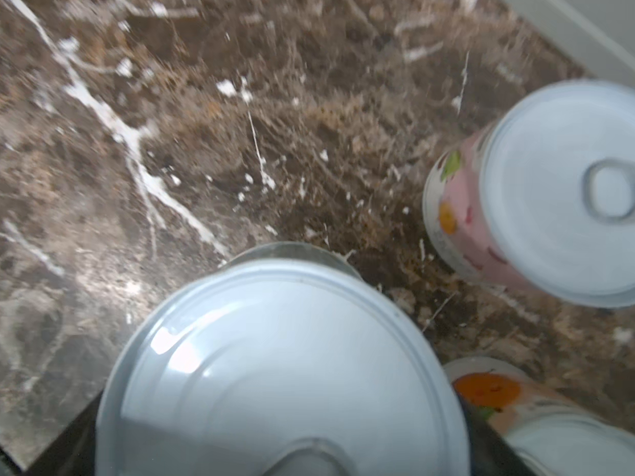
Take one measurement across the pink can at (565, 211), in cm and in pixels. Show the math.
Physical size ≈ 7.5 cm
Edges: (548, 293), (595, 80)
Size in pixels = √((595 - 548)² + (293 - 80)²) = 218 px
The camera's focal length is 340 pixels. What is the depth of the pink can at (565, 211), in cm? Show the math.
Distance from the camera = focal length · physical size / size in pixels = 340 · 7.5 / 218 = 11.7 cm
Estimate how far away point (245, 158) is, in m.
0.193
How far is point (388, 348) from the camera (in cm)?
7.0
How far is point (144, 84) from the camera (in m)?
0.202
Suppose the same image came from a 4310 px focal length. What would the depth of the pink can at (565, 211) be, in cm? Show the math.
Distance from the camera = focal length · physical size / size in pixels = 4310 · 7.5 / 218 = 148.3 cm
